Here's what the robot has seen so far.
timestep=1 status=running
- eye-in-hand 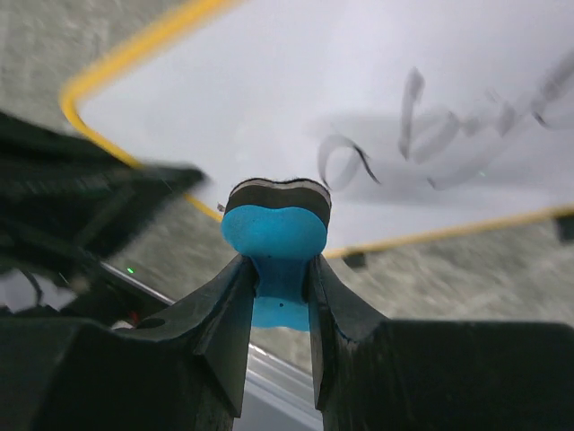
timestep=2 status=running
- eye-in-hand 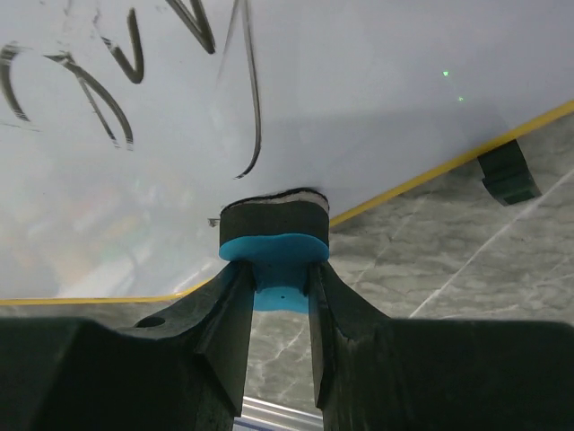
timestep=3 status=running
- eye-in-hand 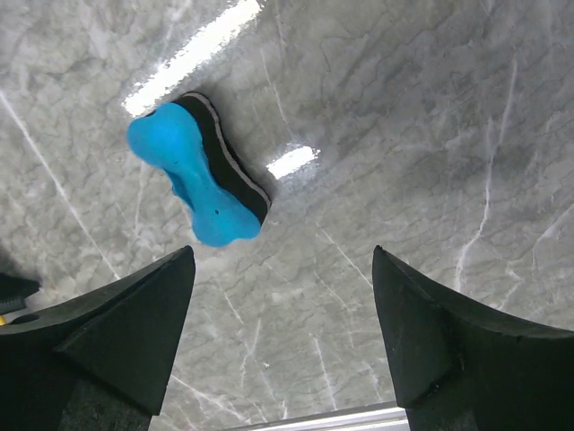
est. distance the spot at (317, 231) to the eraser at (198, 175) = 6.9 centimeters.
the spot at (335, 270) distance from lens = 20.2 centimeters.
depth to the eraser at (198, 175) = 15.7 centimeters.
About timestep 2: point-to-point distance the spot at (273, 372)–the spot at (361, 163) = 23.7 centimeters.
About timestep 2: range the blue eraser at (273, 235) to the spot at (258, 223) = 0.7 centimeters.
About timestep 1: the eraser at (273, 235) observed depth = 11.9 centimeters.
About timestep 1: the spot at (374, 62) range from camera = 14.1 centimeters.
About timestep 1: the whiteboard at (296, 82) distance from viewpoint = 15.0 centimeters.
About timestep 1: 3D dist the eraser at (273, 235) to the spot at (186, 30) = 8.2 centimeters.
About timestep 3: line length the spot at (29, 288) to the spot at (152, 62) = 20.7 centimeters.
